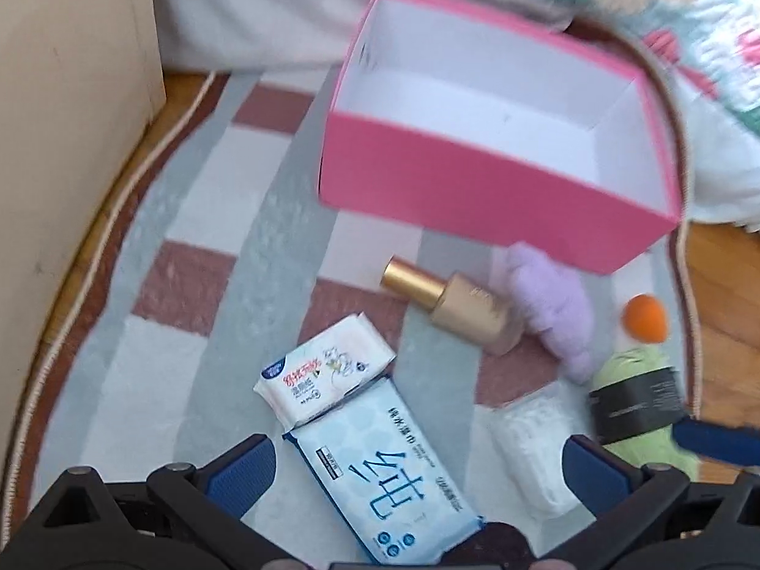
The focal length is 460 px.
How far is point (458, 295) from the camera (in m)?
0.322
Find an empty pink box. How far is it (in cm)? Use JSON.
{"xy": [490, 180], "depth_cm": 30.6}
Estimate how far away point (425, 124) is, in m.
0.412
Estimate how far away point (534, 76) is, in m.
0.414
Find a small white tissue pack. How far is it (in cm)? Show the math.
Location: (325, 371)
Edges: (270, 406), (380, 335)
Size in pixels = sqrt((380 - 270)^2 + (406 - 335)^2) = 131 px
Physical size ≈ 8.7 cm
Distance from the camera = focal length * physical size / size in pixels = 460 * 8.7 / 131 = 30.5 cm
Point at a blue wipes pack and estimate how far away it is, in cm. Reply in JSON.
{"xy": [386, 480], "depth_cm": 27.8}
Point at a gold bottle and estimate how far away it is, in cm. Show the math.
Location: (461, 303)
Edges: (386, 265), (518, 340)
Size in pixels = sqrt((518 - 386)^2 + (340 - 265)^2) = 152 px
Physical size ≈ 11.0 cm
Distance from the camera = focal length * physical size / size in pixels = 460 * 11.0 / 152 = 33.3 cm
